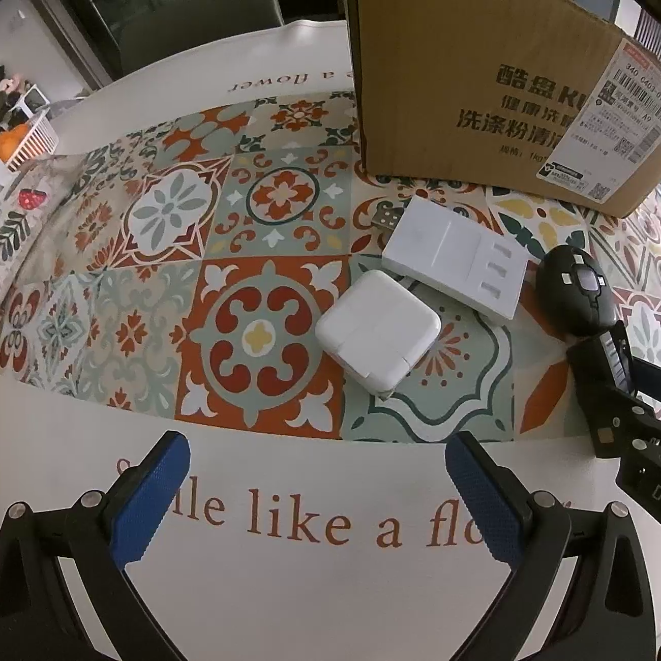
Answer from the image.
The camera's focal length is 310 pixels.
1. In this gripper camera view, is the white square plastic charger block at (378, 329) too wide to fit between fingers that open to 3 inches? Reply YES or NO.
NO.
2. in the photo, does the white square plastic charger block at (378, 329) have to go down or up to get to the cardboard box at (483, 104)?
up
3. quick one: does the cardboard box at (483, 104) move right or left to get to the white square plastic charger block at (378, 329)?
left
